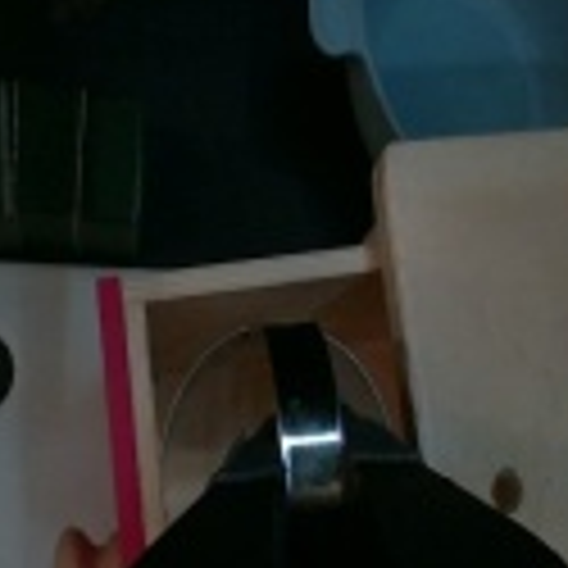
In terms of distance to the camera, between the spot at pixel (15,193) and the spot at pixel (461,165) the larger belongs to the spot at pixel (15,193).
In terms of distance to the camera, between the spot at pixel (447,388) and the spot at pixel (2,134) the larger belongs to the spot at pixel (2,134).
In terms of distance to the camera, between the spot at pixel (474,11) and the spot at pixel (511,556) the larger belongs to the spot at pixel (474,11).
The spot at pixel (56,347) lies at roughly 0.292 m from the camera.
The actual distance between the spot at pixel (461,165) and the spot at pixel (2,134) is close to 0.176 m.
